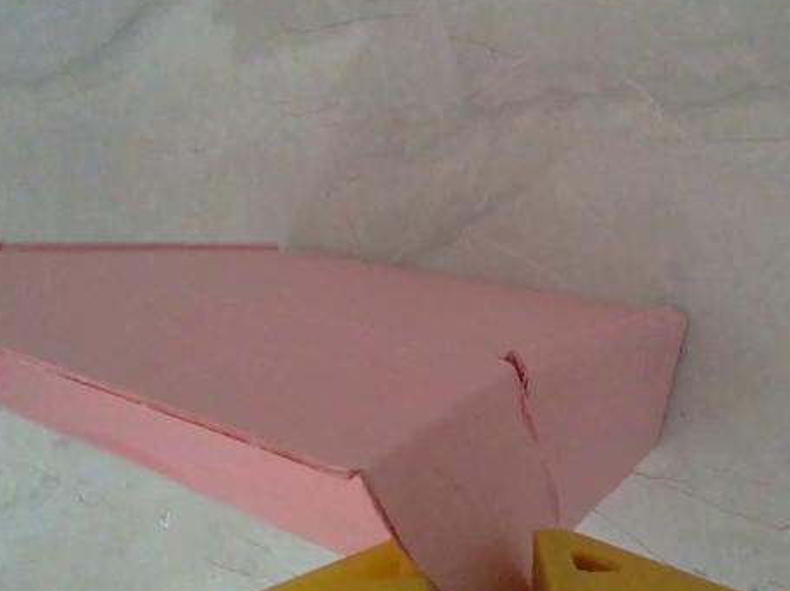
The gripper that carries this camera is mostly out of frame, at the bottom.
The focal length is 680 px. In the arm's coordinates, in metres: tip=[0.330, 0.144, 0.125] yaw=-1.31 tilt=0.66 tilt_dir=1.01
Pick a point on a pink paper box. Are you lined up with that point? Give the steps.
Pink paper box: at (356, 402)
Going straight down, the gripper lands at: (494, 564)
Error right in the image ≈ -0.012 m
Error up in the image ≈ 0.024 m
Image right, in the arm's axes = (cos(yaw), sin(yaw)) = (cos(-1.31), sin(-1.31)) = (0.258, -0.966)
Image up, in the arm's axes = (-sin(yaw), cos(yaw)) = (0.966, 0.258)
Move = error right · image right + error up · image up = -0.012 · (0.258, -0.966) + 0.024 · (0.966, 0.258) = (0.020, 0.018) m
New position = tip + move = (0.330, 0.144) + (0.020, 0.018) = (0.350, 0.162) m
Length of the move = √(0.020² + 0.018²) = 0.027 m
Lined up (within 0.02 m)? 0.027 ≥ 0.02, so no
